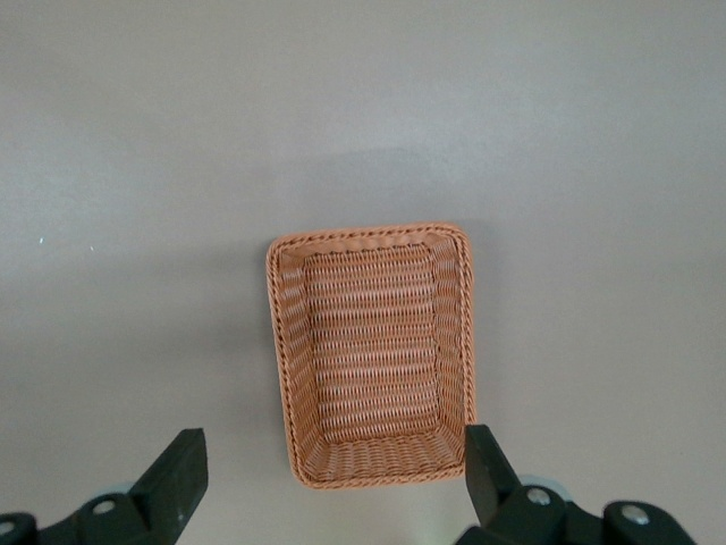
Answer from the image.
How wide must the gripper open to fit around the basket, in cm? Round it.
24 cm

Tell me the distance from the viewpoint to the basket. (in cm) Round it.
58 cm

